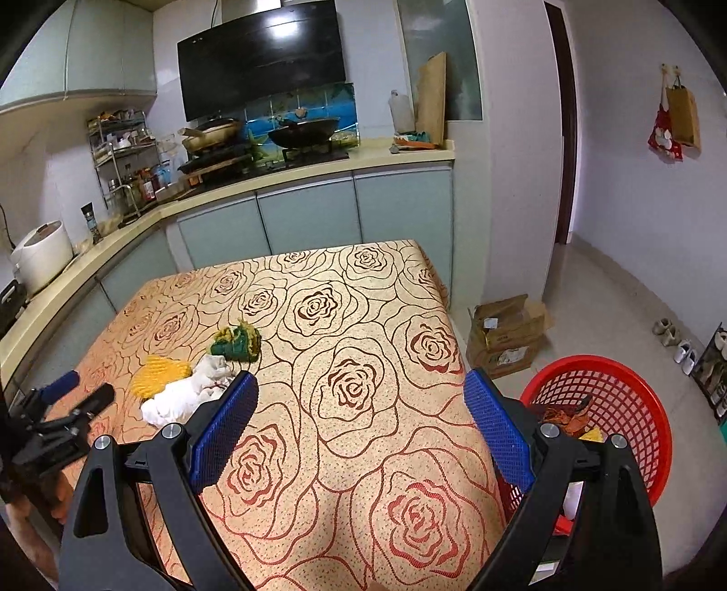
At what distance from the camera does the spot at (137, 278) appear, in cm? 75.3
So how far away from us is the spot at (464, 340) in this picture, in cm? 119.5
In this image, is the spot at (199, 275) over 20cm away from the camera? yes
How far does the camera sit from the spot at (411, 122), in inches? 48.1
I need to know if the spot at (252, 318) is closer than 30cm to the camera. no
